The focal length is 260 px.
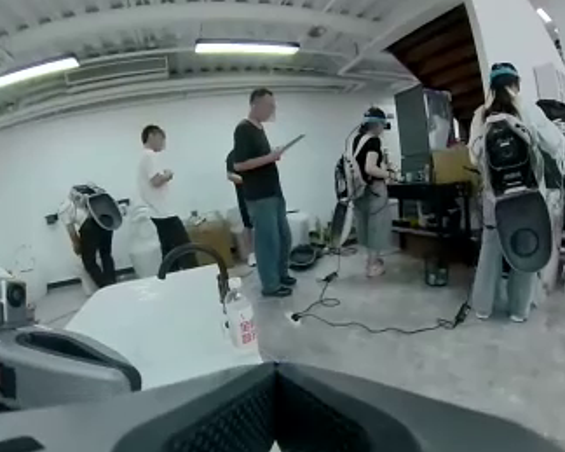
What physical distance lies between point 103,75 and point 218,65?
5.674 feet

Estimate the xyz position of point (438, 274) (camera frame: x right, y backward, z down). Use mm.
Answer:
(1350, -2063, 414)

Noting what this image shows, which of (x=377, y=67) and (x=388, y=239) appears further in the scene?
(x=377, y=67)

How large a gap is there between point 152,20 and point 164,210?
1897mm

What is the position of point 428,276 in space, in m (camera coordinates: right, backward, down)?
(1.280, -2.118, 0.437)

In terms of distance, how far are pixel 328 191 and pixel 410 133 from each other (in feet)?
6.022

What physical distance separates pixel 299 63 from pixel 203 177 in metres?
2.434

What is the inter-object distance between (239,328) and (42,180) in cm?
440.7

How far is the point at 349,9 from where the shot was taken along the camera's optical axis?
100.71 inches

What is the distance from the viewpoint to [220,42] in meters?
2.476

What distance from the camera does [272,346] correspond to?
5.244 feet

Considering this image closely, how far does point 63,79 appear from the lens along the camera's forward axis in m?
2.689

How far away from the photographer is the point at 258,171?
83.96 inches

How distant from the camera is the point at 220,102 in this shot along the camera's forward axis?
3925 mm

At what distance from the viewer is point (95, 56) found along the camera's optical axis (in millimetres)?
2607

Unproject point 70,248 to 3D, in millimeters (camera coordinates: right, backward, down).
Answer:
(-3214, -3357, 321)

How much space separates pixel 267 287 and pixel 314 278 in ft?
1.908

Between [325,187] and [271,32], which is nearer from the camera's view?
[271,32]

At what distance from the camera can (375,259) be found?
2.508 metres

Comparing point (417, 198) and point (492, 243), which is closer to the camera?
point (492, 243)

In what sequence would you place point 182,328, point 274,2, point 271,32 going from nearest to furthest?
1. point 182,328
2. point 274,2
3. point 271,32

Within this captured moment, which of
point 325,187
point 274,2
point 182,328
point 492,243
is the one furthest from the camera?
point 325,187

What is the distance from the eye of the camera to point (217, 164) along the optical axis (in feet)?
13.062
